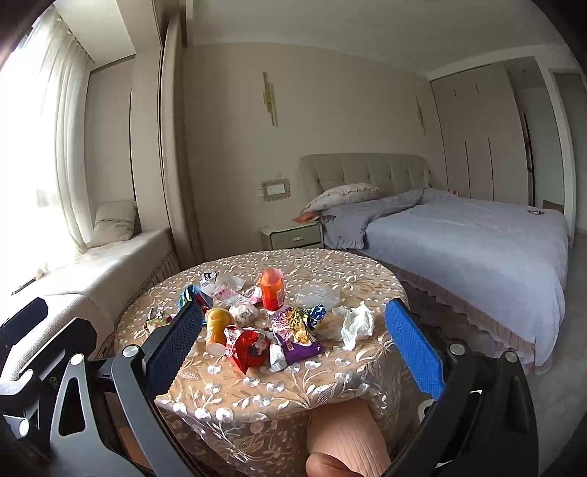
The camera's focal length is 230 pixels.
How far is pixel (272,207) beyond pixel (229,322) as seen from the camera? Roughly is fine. Approximately 175 centimeters.
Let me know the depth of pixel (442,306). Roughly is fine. Approximately 88 centimeters.
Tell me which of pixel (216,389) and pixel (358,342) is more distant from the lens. Pixel (358,342).
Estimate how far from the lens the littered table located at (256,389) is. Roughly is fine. Approximately 26 centimeters.
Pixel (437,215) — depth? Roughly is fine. Approximately 132 centimeters.
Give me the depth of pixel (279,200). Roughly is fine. Approximately 214 centimeters.
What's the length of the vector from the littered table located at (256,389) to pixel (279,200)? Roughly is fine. Approximately 197 centimeters.
